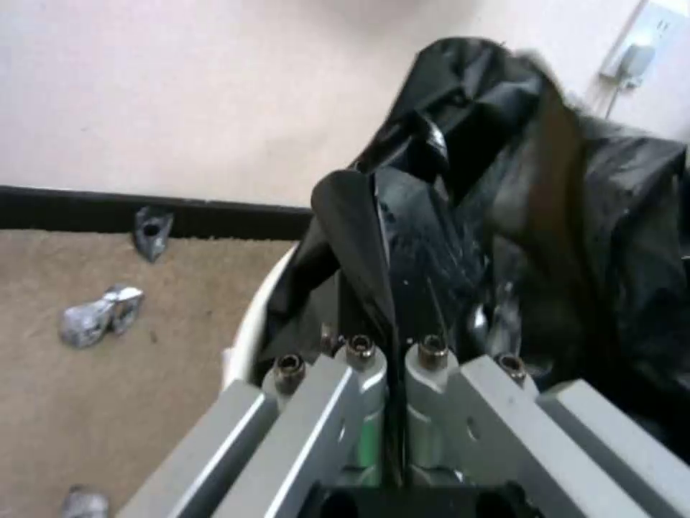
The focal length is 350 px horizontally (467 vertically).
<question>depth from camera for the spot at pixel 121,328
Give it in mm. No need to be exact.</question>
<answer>454</answer>
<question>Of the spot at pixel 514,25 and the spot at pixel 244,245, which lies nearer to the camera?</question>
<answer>spot at pixel 514,25</answer>
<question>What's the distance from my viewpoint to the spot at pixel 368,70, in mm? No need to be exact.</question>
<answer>466</answer>
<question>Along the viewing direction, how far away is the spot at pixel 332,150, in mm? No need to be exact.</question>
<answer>531</answer>
